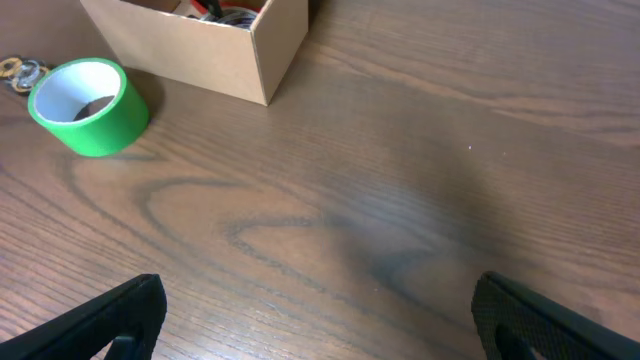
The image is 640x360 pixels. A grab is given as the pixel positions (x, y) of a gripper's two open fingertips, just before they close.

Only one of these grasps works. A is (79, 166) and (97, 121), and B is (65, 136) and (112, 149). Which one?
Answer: A

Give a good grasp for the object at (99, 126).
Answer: [[31, 144], [84, 113]]

